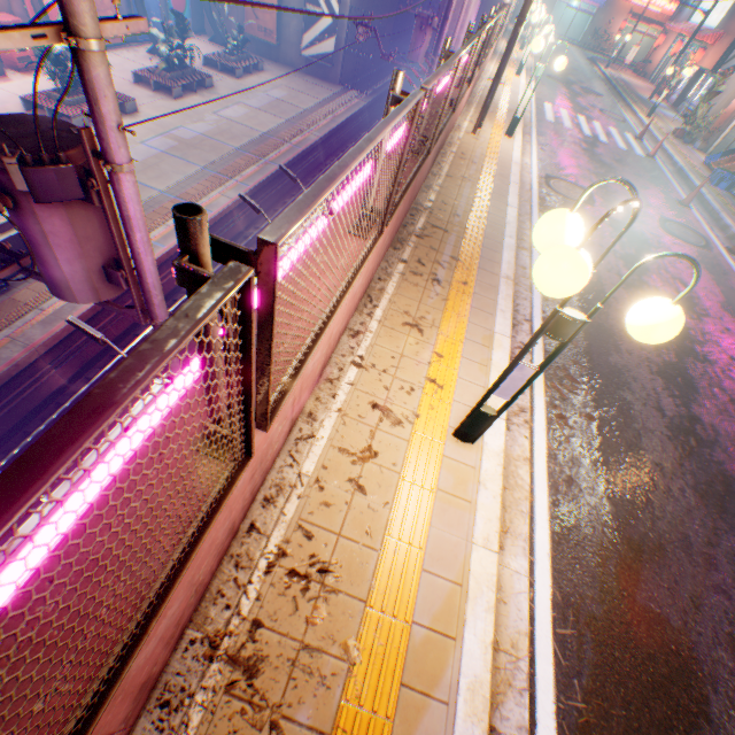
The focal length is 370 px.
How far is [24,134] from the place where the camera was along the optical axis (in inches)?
125

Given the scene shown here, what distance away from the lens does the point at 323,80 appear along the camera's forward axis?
100ft

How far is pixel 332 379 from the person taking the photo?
368 cm

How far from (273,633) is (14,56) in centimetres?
2922

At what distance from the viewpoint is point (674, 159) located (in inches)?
562

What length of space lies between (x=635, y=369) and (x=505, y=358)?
2384mm

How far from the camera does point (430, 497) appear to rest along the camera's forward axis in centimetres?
314

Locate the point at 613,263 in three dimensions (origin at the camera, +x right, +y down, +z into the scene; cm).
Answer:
(502, -212, 749)

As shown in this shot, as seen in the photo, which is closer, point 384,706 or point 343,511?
point 384,706

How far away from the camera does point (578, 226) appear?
2150mm

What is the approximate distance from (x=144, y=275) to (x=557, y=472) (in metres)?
4.84

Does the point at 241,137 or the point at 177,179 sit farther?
the point at 241,137

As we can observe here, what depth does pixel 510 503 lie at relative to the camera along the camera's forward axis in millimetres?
3518

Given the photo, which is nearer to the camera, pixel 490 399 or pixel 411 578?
pixel 411 578

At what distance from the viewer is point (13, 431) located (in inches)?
378

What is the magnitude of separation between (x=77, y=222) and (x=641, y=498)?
638cm

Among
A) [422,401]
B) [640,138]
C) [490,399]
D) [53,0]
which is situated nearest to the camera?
[422,401]

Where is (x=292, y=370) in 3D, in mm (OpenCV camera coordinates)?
(-450, 17, 2197)

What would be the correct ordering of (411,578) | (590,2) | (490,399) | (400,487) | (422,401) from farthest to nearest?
(590,2)
(490,399)
(422,401)
(400,487)
(411,578)

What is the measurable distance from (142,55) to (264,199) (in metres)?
17.1

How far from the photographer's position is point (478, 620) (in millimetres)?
2648

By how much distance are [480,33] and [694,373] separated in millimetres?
6246

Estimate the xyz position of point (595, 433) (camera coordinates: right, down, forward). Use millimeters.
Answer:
(2716, 787, 4379)
